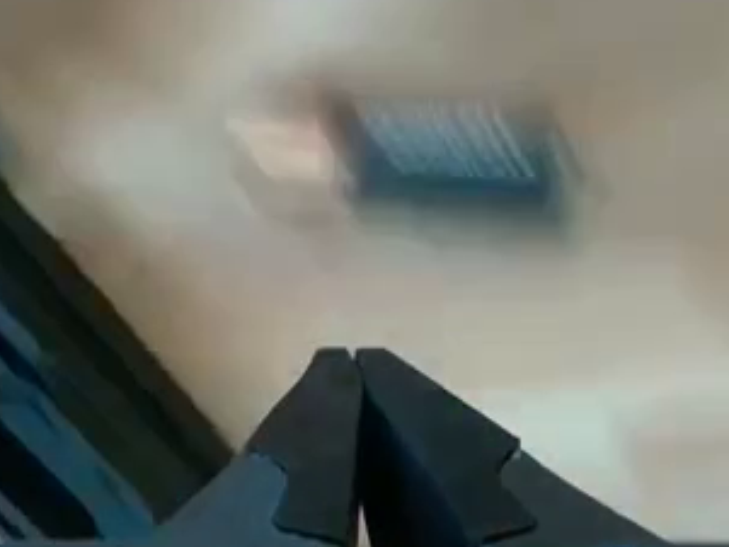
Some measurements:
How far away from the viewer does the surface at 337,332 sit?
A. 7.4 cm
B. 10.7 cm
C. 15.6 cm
C
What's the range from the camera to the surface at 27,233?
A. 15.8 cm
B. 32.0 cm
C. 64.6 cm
A
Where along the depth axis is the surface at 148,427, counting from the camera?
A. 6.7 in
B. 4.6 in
A
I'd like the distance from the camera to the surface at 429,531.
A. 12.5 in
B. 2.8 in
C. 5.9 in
B
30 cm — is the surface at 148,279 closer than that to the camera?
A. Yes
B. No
A
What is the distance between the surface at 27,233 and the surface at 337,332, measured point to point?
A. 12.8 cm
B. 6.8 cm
B
